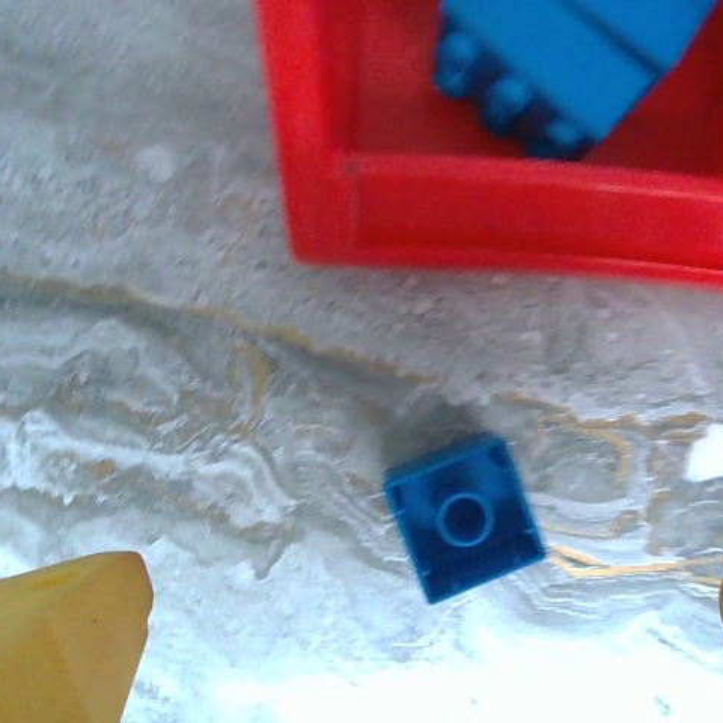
The lateral move that lines the hand up with the blue brick located at 463,517 is 0.8 centimeters to the right.
The forward distance from the fingertips along the approach axis to the blue brick located at 463,517 is 4.7 centimeters.
